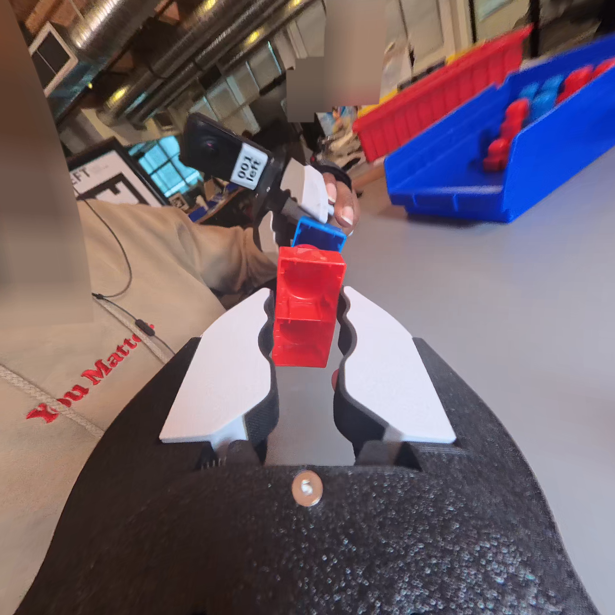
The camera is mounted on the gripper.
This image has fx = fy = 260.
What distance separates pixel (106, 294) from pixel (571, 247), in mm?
about 483 mm
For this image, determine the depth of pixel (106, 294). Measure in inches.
about 11.2 in
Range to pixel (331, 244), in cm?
about 17.7 cm
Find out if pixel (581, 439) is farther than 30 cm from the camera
no
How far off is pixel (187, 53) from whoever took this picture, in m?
about 4.187 m
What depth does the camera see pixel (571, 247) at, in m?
about 0.254 m
